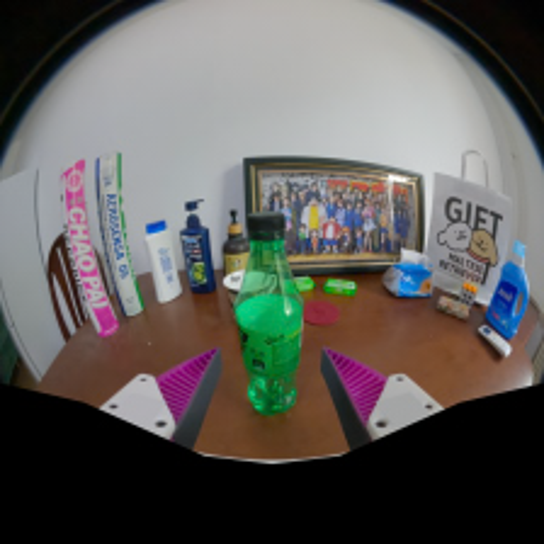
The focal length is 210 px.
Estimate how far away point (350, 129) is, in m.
0.548
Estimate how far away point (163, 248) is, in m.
0.473
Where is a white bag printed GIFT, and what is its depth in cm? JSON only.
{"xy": [452, 246], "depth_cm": 45.3}
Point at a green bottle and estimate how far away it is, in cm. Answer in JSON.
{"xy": [268, 307], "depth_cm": 17.7}
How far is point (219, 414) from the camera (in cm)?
23.6
